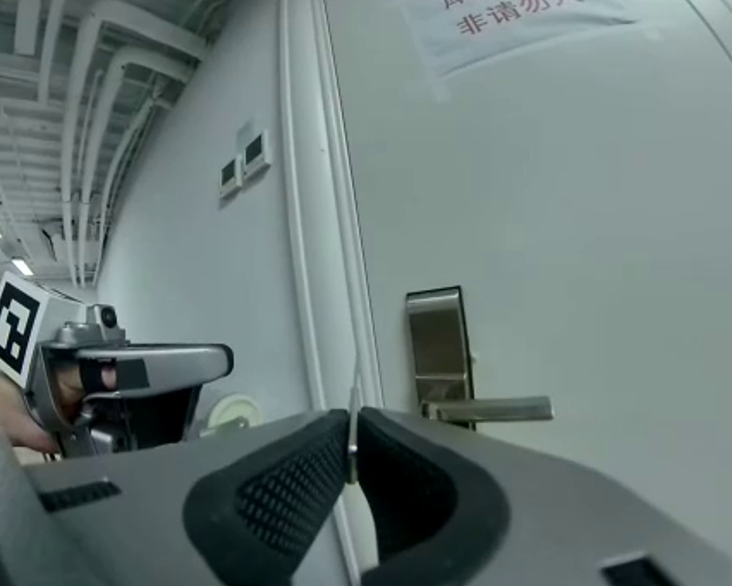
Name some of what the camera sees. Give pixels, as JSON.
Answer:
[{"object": "key", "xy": [351, 435]}, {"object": "paper notice", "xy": [519, 2]}]

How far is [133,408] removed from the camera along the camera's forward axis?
0.153 m

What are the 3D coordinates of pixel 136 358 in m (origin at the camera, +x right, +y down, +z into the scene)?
(-0.143, 0.043, 0.128)

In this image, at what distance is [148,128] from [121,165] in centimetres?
45.6

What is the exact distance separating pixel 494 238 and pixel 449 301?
88 mm

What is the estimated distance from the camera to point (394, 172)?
33.5cm

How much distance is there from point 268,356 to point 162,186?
3.274 feet

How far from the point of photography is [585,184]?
0.216 metres

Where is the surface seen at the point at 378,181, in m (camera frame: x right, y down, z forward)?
(0.019, -0.158, 0.349)

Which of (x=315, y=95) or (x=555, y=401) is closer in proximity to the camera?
(x=555, y=401)

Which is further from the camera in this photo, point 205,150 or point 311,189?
point 205,150

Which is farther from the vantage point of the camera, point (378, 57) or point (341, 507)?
point (341, 507)

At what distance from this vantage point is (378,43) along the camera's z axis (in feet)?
1.082

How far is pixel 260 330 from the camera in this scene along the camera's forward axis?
0.496 meters

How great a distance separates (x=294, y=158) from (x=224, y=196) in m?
0.294

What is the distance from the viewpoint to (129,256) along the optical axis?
1.307m

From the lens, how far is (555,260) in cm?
24.0

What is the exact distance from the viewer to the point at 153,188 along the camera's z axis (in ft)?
3.215
